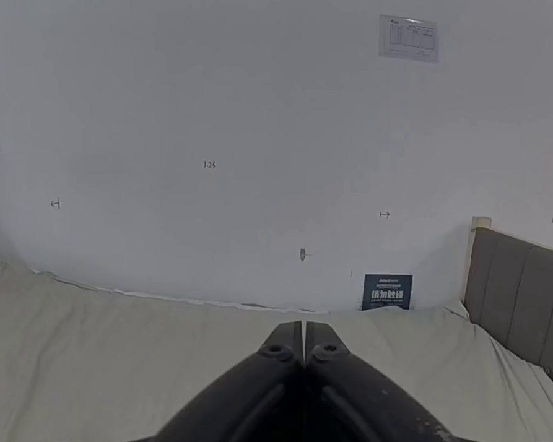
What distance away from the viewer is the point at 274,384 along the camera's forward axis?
0.081 meters

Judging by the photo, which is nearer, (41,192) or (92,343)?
(92,343)

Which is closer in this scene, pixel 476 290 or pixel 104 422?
pixel 104 422

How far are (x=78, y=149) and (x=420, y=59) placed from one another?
1302mm

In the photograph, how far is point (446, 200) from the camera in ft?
3.740

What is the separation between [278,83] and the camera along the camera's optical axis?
3.647ft

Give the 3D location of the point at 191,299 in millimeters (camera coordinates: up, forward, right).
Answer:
(-286, 1230, -307)

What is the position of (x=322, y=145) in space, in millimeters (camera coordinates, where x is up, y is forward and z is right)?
(250, 1136, 153)

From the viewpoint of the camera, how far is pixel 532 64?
1038 millimetres

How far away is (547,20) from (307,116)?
3.710ft

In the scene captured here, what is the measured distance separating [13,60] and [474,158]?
1920 millimetres

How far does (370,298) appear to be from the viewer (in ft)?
3.940

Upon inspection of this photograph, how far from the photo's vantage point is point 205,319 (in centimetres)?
102.4

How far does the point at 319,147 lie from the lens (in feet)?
3.733

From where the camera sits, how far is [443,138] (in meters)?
1.110

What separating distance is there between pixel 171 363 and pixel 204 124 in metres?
0.758

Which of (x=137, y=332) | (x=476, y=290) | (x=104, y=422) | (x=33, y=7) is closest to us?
(x=104, y=422)

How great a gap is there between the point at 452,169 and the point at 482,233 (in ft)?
0.845

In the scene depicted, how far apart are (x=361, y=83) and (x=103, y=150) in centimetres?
95.1

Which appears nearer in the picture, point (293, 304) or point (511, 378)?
point (511, 378)

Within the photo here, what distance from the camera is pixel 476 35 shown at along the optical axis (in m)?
1.040

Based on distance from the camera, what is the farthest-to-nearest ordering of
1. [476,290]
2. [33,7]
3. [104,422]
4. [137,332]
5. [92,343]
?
[33,7] → [476,290] → [137,332] → [92,343] → [104,422]

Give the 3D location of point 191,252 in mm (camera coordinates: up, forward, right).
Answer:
(-112, 1209, -298)
